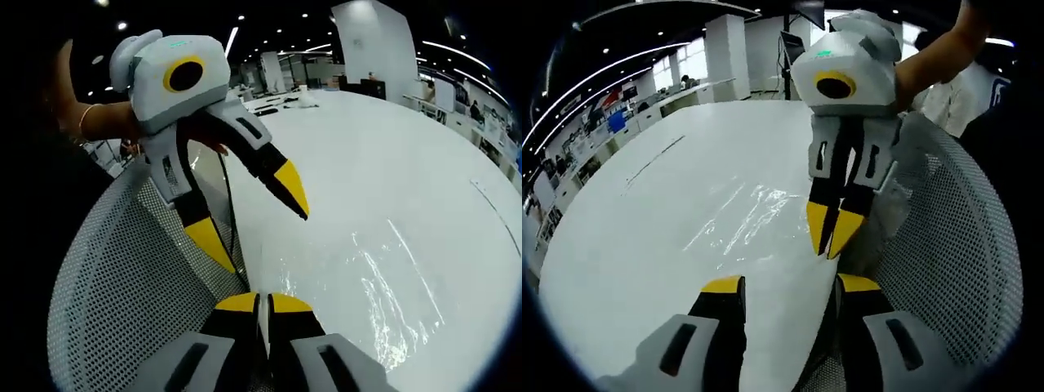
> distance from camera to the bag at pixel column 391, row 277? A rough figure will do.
0.14m or so.
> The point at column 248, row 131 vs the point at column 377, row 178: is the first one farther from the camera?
No
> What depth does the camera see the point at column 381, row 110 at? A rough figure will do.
Depth: 0.62m.
